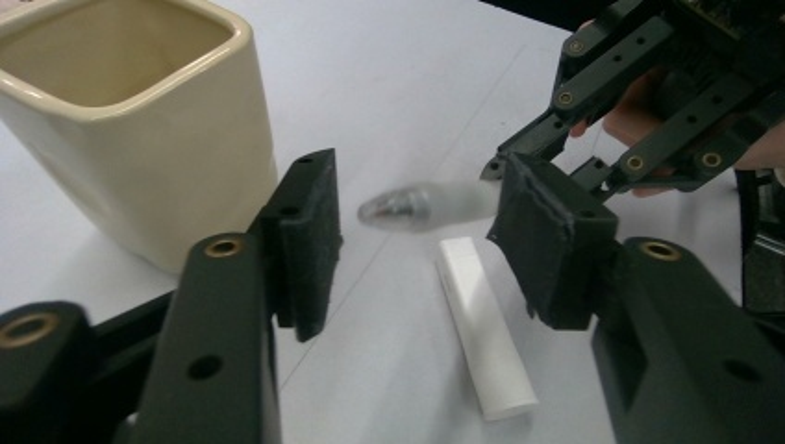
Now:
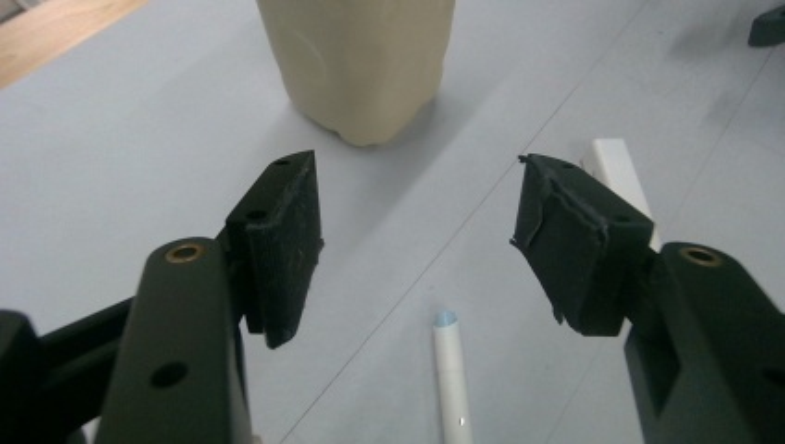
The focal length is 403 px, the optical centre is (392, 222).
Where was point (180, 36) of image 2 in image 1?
out of view
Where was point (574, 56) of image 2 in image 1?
[425, 150]
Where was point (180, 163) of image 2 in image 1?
out of view
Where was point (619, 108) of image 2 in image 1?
hidden
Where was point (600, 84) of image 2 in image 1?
[451, 176]
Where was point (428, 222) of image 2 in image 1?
hidden
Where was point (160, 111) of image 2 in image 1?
out of view
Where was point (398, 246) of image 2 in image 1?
hidden
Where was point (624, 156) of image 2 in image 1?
[473, 256]
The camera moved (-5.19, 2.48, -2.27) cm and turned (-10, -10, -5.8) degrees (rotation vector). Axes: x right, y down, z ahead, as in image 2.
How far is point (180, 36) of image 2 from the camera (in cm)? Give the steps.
Same point in image 1: out of view, so can't triangulate
Depth ~ 29.4 cm
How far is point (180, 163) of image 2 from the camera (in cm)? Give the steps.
Same point in image 1: out of view, so can't triangulate
Depth ~ 24.4 cm
